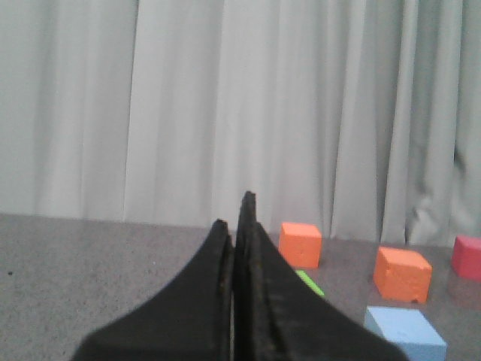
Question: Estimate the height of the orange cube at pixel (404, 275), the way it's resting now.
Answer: approx. 60 mm

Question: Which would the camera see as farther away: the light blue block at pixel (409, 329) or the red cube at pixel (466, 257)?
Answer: the red cube

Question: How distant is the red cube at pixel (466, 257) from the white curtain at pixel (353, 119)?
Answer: approx. 318 mm

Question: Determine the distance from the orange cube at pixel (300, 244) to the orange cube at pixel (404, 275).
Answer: approx. 164 mm

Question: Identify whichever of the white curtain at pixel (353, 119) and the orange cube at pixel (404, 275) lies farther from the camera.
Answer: the white curtain

